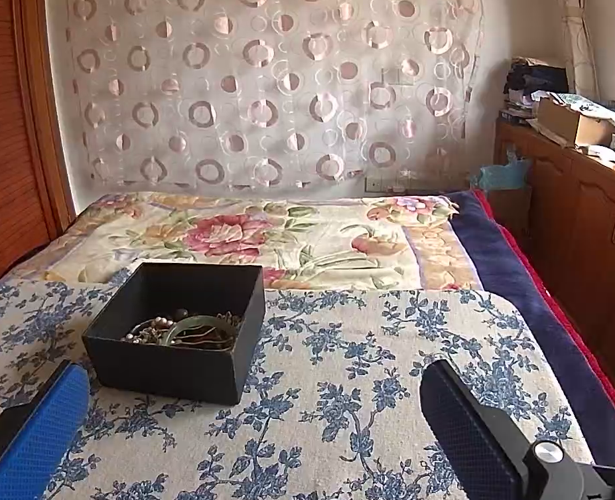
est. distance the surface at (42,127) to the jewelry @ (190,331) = 51.2 in
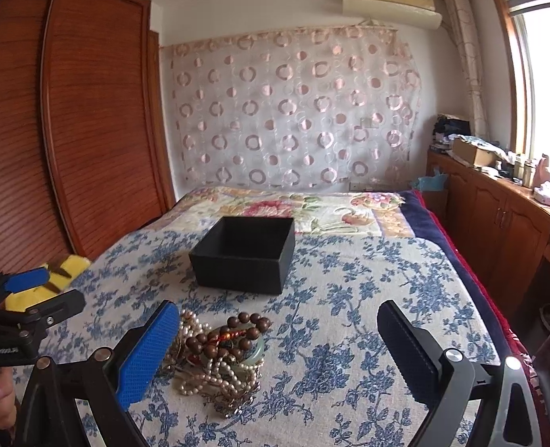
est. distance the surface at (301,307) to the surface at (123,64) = 55.5 in
